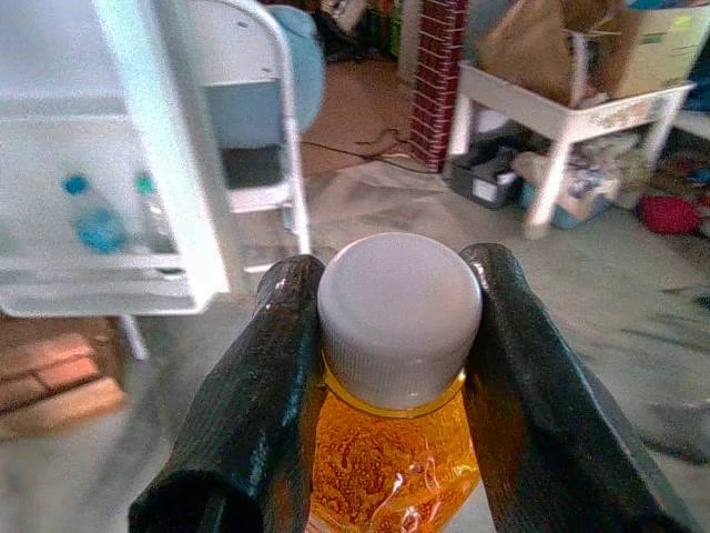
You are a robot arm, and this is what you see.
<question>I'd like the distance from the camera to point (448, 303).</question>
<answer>about 75 mm</answer>
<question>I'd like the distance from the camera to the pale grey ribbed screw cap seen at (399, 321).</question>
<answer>about 72 mm</answer>
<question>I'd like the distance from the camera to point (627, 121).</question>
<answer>about 1211 mm</answer>
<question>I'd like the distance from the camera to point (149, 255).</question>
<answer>about 695 mm</answer>
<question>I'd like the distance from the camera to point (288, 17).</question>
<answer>about 750 mm</answer>
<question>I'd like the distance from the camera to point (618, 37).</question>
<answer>about 1078 mm</answer>
